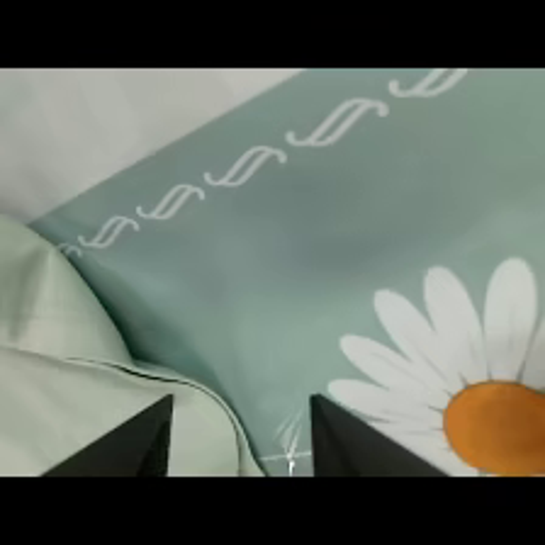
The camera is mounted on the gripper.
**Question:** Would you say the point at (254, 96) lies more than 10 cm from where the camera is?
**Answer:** yes

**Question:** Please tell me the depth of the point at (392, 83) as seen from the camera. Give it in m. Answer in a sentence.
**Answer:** From where the picture was taken, the point at (392, 83) is about 0.175 m away.

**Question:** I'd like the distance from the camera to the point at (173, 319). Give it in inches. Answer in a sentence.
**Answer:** The estimated depth of the point at (173, 319) from the camera is 10.0 in.

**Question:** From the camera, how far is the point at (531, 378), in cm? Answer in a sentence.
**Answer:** The point at (531, 378) has a depth from the camera of 18.8 cm.

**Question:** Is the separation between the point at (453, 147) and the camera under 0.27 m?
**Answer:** yes

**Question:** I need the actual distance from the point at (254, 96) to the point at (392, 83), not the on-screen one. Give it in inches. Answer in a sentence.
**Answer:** The point at (392, 83) lies at a distance from the point at (254, 96) of about 1.9 in.

